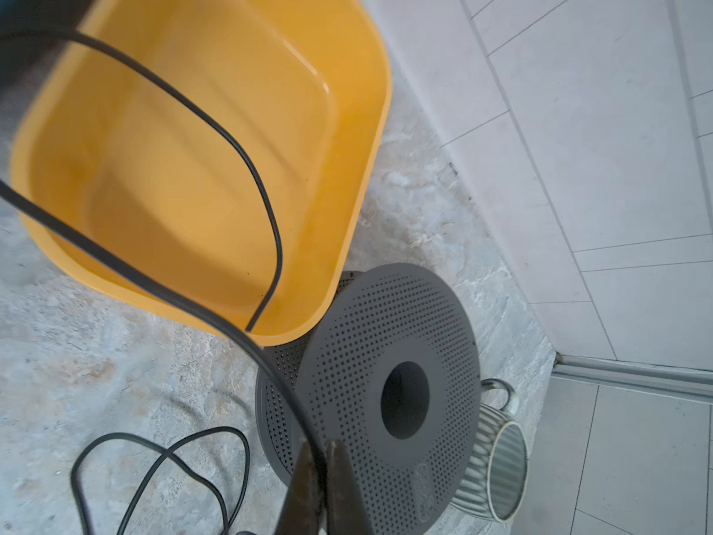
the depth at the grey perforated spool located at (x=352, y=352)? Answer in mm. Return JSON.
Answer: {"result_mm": 203}
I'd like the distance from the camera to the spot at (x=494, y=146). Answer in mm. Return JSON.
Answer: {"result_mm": 408}
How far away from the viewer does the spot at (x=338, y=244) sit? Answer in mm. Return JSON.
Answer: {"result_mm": 209}
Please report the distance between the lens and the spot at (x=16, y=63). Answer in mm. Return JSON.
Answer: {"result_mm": 149}
